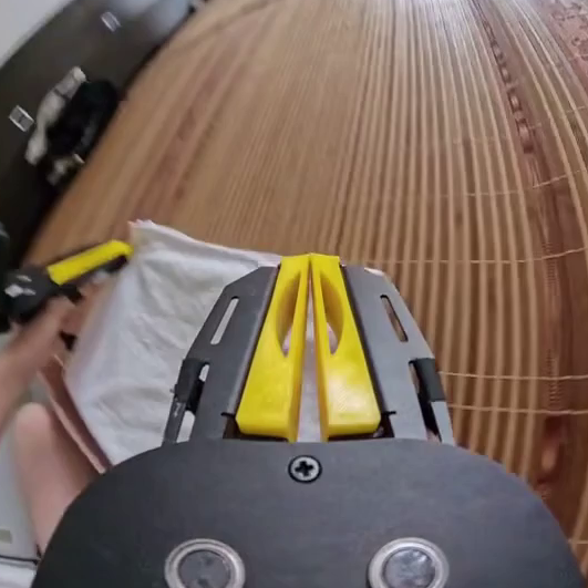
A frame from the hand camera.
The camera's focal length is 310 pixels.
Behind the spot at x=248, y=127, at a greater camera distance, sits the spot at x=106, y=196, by 24.1 cm.
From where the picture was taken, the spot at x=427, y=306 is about 23.0 cm away.
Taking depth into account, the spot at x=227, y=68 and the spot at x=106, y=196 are 44.9 cm apart.
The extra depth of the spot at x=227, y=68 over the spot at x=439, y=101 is 33.4 cm.
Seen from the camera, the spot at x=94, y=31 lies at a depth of 120.1 cm.
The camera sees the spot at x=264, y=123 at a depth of 43.7 cm.
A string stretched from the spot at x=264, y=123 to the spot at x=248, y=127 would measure 3.2 cm.
